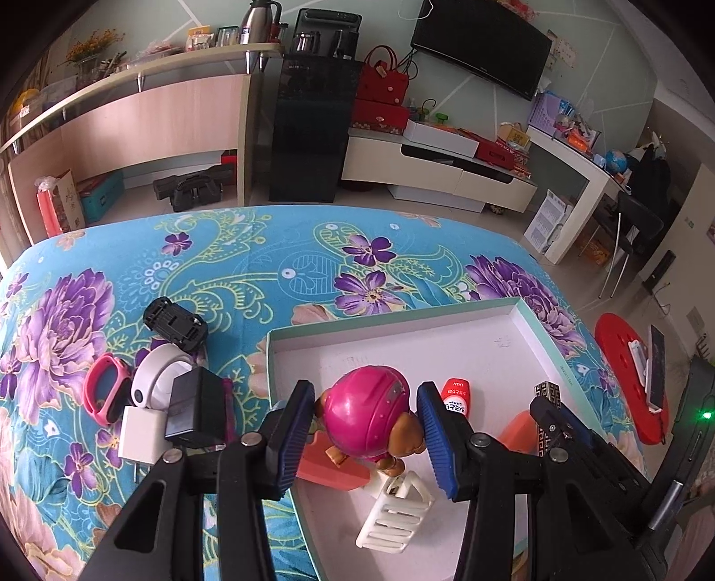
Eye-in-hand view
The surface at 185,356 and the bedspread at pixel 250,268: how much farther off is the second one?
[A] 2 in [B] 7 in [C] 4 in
C
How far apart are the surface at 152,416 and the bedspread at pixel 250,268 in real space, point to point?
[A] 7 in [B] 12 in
A
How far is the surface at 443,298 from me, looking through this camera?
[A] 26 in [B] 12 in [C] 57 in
B
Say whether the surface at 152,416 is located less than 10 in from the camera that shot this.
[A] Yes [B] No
A
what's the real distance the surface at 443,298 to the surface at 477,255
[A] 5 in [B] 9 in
A
